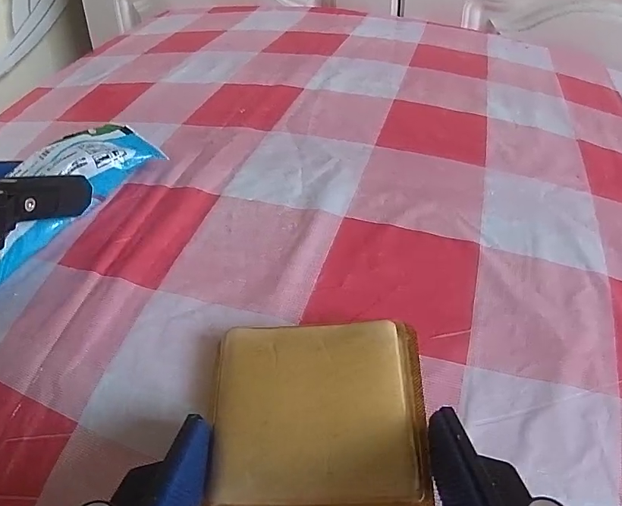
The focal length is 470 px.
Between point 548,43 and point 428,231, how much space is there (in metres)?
0.305

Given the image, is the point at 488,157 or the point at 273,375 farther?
the point at 488,157

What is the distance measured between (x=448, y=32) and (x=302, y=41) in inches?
5.04

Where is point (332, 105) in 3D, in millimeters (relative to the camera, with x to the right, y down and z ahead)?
(12, -85, 257)

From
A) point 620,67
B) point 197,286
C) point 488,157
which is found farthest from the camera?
point 620,67

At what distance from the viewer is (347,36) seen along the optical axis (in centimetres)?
34.7

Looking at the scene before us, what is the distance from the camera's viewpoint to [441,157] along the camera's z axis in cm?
21.6

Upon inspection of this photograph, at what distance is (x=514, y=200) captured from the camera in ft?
0.630

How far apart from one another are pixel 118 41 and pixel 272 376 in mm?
404

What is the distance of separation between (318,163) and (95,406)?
142 mm

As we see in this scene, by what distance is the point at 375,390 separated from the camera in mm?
118

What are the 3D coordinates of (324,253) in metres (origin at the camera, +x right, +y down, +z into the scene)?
(0.005, 0.000, 0.172)

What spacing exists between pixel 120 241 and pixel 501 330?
0.151 metres

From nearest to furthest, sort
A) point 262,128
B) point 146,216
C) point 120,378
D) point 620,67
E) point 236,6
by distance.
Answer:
point 120,378, point 146,216, point 262,128, point 620,67, point 236,6

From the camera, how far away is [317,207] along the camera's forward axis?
0.192m

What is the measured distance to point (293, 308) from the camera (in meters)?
0.155

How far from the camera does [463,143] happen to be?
226 millimetres

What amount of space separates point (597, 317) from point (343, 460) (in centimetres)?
10.9

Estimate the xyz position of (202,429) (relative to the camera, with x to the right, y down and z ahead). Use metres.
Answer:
(-0.027, 0.043, 0.107)

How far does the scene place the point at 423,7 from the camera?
1.251 ft

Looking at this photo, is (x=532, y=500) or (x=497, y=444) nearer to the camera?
(x=532, y=500)

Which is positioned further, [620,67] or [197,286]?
[620,67]

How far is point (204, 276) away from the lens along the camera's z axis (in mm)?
167
